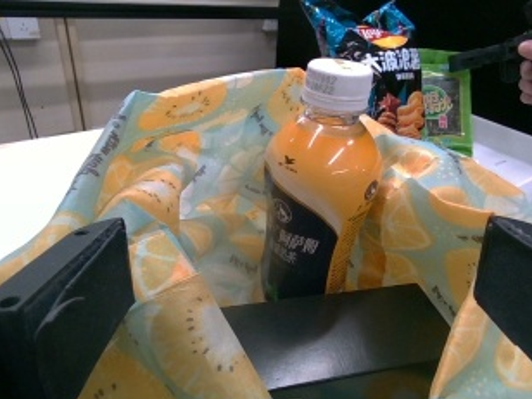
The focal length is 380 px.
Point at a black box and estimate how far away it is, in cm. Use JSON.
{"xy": [342, 349], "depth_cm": 17.6}
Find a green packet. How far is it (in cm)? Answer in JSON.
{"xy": [444, 85], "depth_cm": 53.1}
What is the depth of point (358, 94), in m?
0.165
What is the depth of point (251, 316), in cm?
18.7
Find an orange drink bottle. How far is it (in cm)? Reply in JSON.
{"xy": [323, 156], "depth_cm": 17.2}
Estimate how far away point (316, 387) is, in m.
0.163
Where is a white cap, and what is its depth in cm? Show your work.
Location: (337, 83)
Edge pixels: (306, 79), (369, 90)
Size in pixels = √((369 - 306)² + (90 - 79)²) = 64 px
True size ≈ 2.8 cm
Distance from the camera = focal length · true size / size in pixels = 380 · 2.8 / 64 = 16.6 cm
